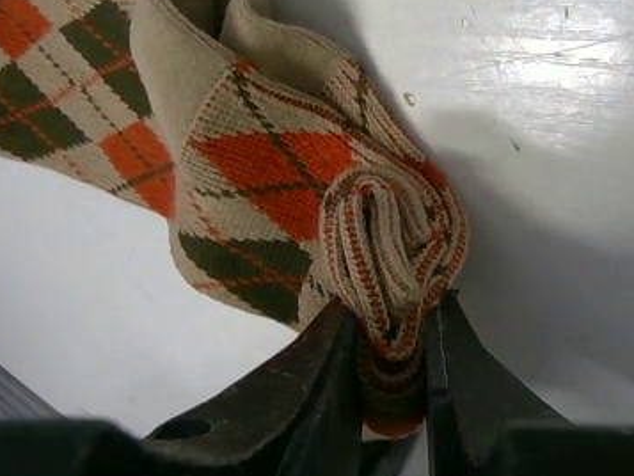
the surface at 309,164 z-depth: 154 millimeters
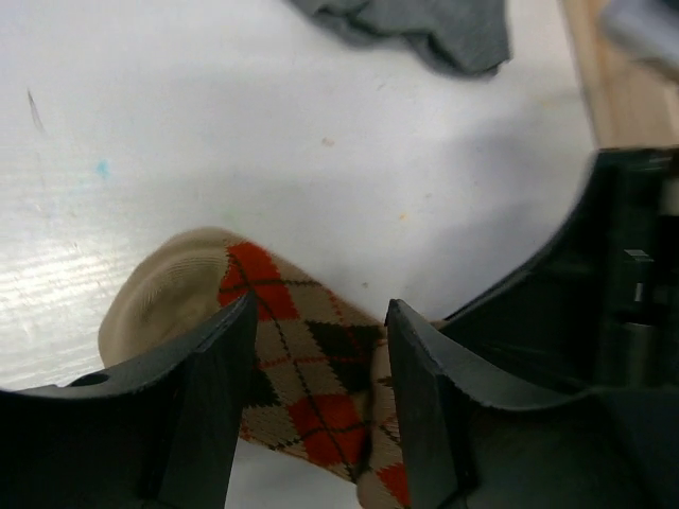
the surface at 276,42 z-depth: 208 millimeters
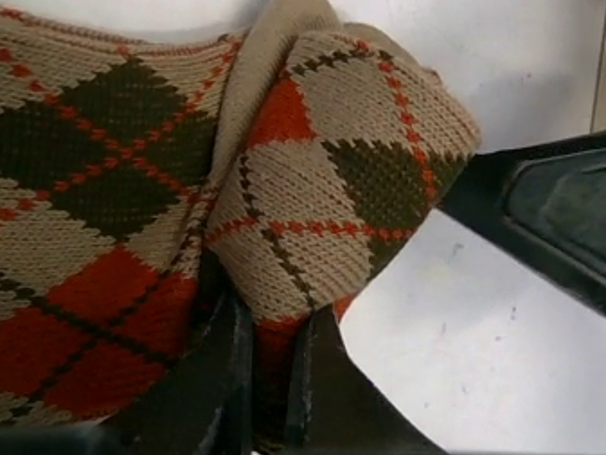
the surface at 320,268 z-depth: 128 millimeters
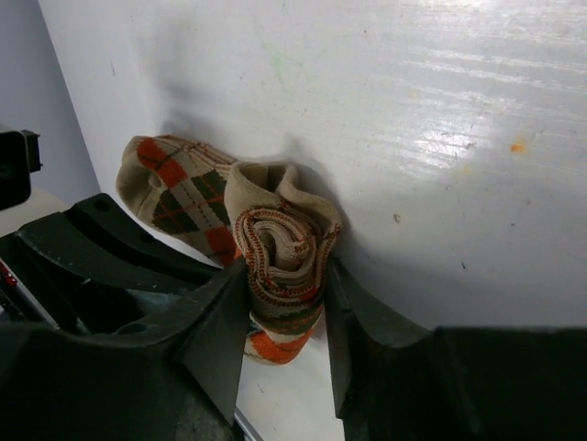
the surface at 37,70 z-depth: 457 millimeters
